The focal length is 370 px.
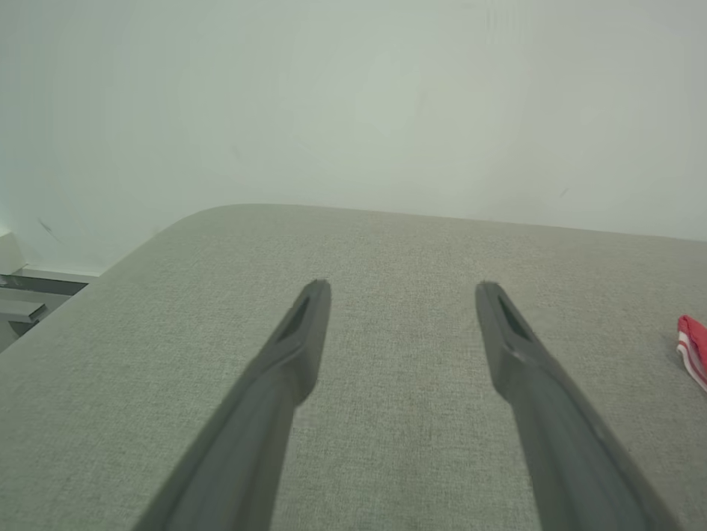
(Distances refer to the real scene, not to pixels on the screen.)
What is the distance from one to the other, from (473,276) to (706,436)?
0.653 ft

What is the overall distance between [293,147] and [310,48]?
0.157 metres

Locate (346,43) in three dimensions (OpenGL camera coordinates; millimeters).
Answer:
(-10, 345, -574)

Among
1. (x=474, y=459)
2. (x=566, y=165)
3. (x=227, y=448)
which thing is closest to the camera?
(x=227, y=448)

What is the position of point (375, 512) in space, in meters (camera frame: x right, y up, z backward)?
(0.011, -0.125, -0.175)

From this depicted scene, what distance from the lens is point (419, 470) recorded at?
190 millimetres

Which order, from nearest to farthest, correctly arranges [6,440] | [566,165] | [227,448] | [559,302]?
[227,448] < [6,440] < [559,302] < [566,165]

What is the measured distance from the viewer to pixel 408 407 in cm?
22.1

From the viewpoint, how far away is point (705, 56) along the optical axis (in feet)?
1.594

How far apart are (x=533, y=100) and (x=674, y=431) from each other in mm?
529

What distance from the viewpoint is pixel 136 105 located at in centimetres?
67.0

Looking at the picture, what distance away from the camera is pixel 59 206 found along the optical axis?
2.611 feet

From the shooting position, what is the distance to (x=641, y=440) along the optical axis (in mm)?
191

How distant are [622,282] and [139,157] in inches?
31.38

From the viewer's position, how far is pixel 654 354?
0.242 metres

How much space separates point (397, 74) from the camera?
1.909 ft

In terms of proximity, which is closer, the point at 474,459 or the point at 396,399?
the point at 474,459

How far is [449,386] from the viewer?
23.0cm

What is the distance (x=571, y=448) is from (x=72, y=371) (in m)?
0.313

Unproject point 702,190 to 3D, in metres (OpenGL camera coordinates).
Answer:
(0.614, 0.135, -0.568)

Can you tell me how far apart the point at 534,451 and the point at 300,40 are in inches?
25.84

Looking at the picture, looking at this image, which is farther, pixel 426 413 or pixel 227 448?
pixel 426 413
